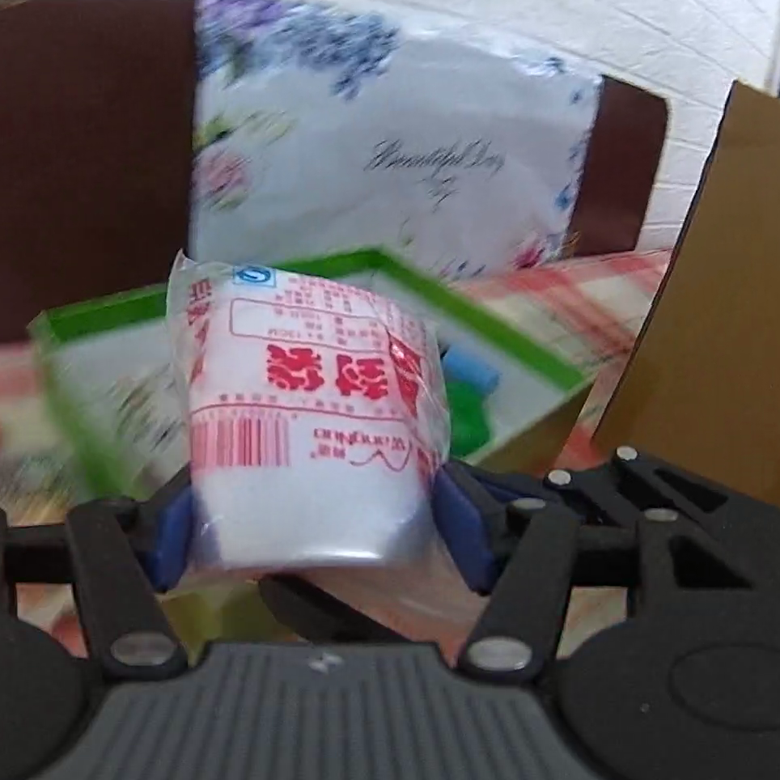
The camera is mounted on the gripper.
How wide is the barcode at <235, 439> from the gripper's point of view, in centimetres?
about 1.1 cm
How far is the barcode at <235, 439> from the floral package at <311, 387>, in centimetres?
about 2.1 cm
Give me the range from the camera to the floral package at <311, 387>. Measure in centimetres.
about 13.6 cm
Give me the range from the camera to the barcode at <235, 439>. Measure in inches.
about 5.0 in
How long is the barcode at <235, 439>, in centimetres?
about 2.2 cm
